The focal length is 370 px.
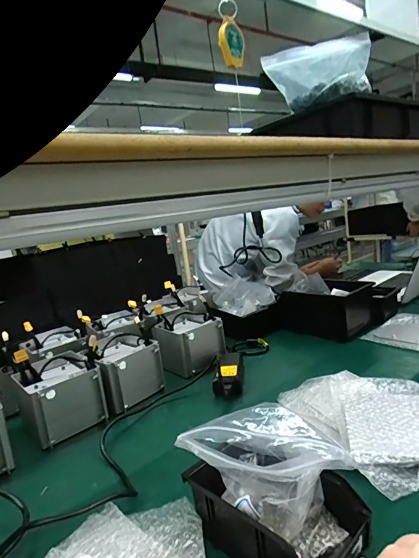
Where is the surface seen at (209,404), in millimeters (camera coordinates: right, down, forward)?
(-1, 243, 711)

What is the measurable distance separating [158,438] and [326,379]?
318 millimetres

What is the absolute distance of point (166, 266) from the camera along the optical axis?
179.4 centimetres

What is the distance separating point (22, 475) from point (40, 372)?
8.06 inches

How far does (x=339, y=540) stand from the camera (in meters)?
0.36

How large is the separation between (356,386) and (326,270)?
102.7 centimetres

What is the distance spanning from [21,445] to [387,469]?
1.973 feet

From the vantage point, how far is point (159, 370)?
776 mm

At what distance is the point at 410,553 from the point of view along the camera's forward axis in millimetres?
209

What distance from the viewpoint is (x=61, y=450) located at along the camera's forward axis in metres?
0.63

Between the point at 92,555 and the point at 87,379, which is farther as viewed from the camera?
the point at 87,379

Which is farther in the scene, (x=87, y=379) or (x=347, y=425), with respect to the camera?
(x=87, y=379)

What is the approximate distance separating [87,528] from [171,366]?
0.43m

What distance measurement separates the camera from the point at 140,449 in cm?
60.4

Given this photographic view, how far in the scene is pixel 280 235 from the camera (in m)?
1.34

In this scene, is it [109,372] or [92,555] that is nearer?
[92,555]

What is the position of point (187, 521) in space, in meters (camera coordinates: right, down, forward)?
(-0.025, 0.270, 0.408)

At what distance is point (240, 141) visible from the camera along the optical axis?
17.65 inches

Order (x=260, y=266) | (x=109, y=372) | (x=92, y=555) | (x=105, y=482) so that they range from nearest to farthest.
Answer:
(x=92, y=555), (x=105, y=482), (x=109, y=372), (x=260, y=266)

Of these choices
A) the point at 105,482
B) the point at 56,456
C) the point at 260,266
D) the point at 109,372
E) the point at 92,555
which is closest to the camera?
the point at 92,555

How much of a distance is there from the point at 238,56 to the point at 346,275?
954 millimetres

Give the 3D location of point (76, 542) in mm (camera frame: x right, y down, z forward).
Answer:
(-151, 301, 418)

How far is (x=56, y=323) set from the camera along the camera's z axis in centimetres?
122.4
